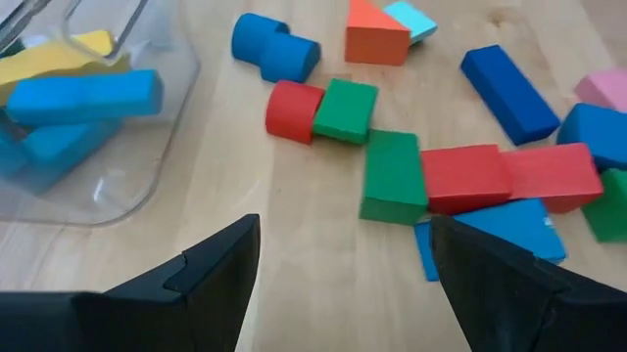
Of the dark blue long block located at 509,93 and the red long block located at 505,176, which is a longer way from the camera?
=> Probably the dark blue long block.
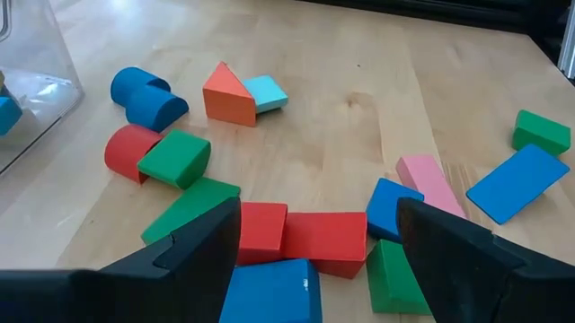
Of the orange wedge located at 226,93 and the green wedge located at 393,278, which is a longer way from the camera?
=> Probably the orange wedge.
